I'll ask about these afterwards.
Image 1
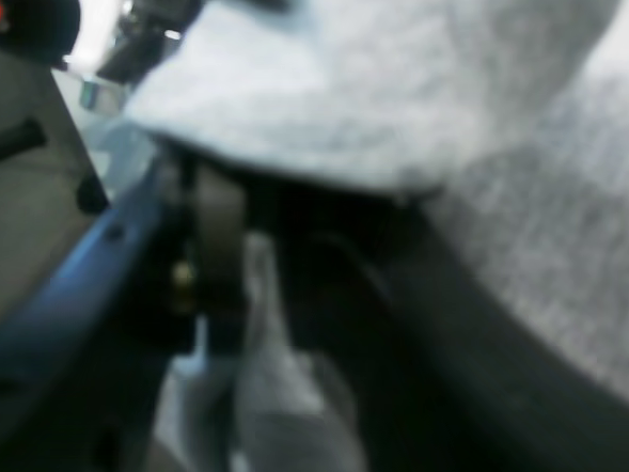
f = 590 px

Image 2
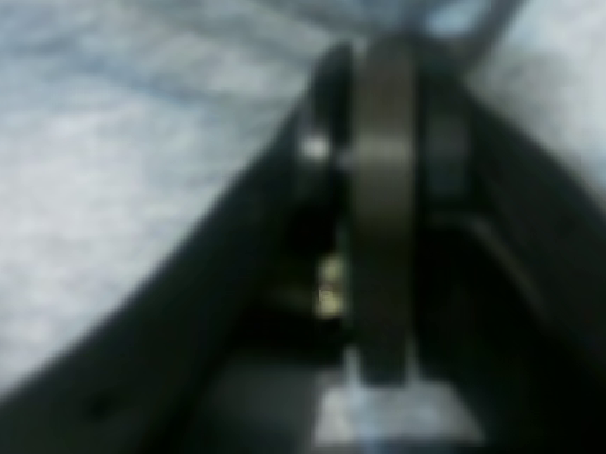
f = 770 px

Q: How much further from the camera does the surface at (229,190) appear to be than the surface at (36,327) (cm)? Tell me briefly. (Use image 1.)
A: Around 2.2 centimeters deeper.
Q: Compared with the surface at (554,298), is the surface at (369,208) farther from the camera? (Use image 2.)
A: yes
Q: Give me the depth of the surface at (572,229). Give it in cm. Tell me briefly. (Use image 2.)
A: The surface at (572,229) sits about 7.7 centimeters away.
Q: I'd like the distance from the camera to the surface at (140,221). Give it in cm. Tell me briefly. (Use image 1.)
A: Depth: 8.4 centimeters.
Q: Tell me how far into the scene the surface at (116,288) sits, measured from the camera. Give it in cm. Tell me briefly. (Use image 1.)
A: Maybe 7.1 centimeters.
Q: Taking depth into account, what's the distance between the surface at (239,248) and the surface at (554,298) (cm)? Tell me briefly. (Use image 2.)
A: Roughly 3.2 centimeters.
